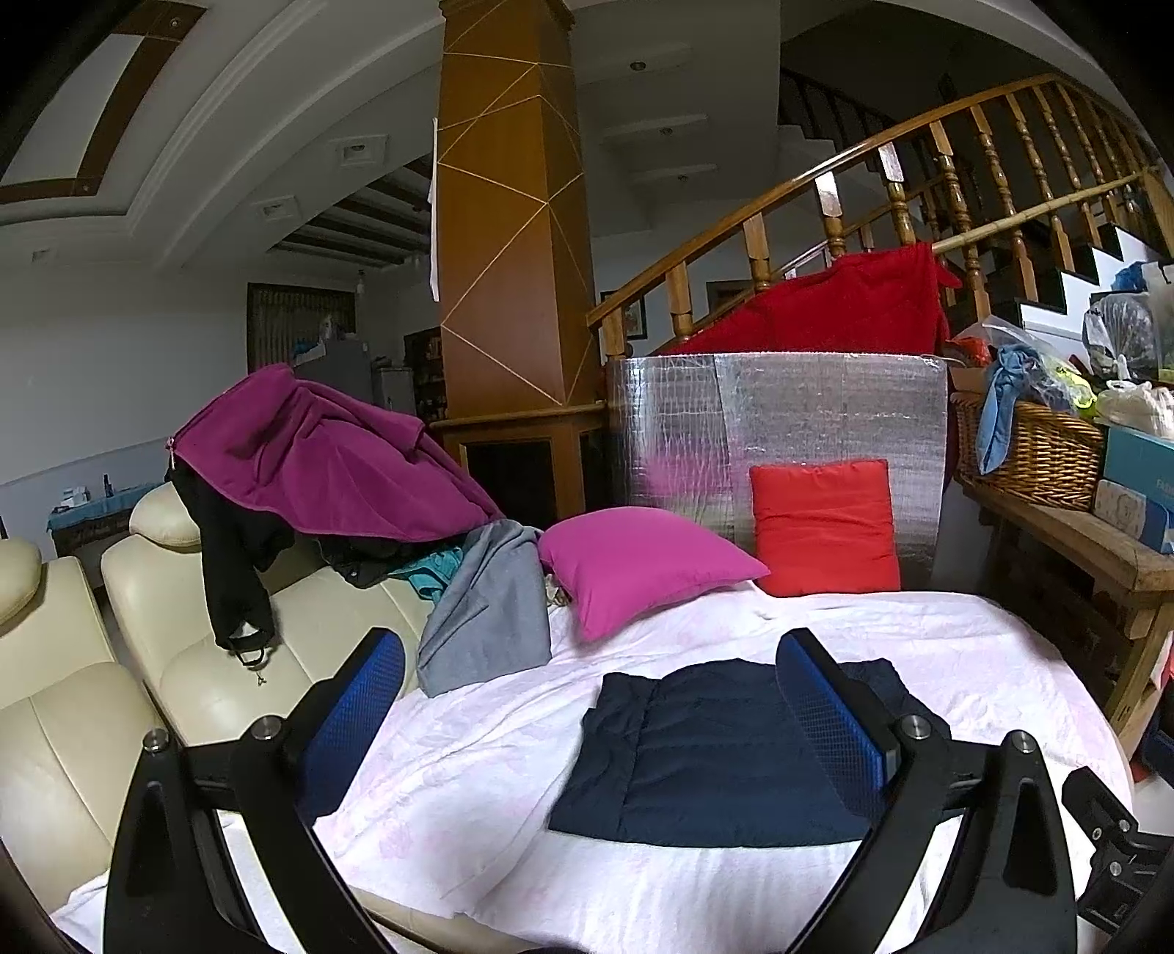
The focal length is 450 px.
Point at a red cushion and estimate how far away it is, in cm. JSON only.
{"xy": [821, 521], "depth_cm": 105.8}
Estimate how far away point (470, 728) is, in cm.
63.4
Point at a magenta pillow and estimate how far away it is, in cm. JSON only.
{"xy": [621, 561], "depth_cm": 83.6}
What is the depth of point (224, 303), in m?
2.705
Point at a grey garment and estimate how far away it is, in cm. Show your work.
Pixel: (486, 627)
Edges: (431, 613), (546, 597)
Size in the image = √((546 − 431)² + (613 − 597)²) = 116 px
Real size ≈ 23.5 cm
Depth = focal length × real size / size in the image = 450 × 23.5 / 116 = 91.2 cm
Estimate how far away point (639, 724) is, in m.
0.535
